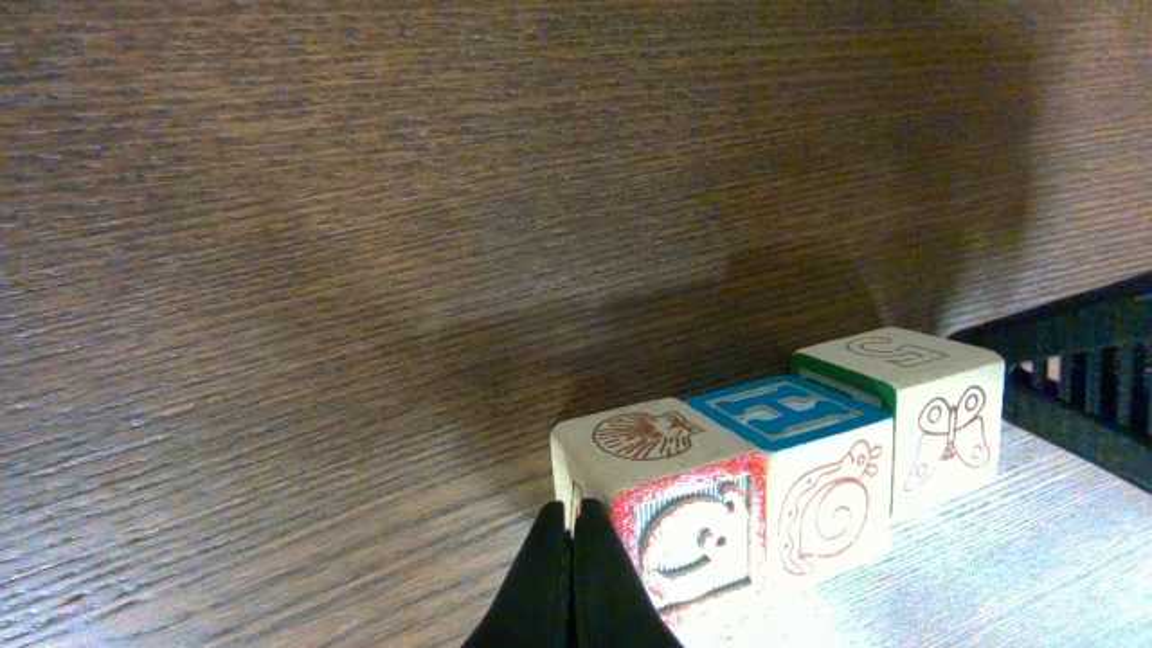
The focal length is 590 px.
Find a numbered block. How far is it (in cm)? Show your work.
Pixel: (821, 432)
Edge pixels: (776, 379), (856, 566)
Apparent span = √((856 - 776)² + (566 - 379)²) = 203 px
True span ≈ 4.0 cm
Depth = focal length × true span / apparent span = 590 × 4.0 / 203 = 11.6 cm
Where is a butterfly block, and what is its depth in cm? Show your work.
Pixel: (922, 375)
Edge pixels: (882, 329), (955, 496)
Apparent span = √((955 - 882)² + (496 - 329)²) = 182 px
True span ≈ 3.9 cm
Depth = focal length × true span / apparent span = 590 × 3.9 / 182 = 12.6 cm
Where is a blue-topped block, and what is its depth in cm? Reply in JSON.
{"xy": [778, 411], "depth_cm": 11.7}
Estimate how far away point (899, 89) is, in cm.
13.5
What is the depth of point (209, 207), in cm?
9.2
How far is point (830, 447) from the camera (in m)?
0.105
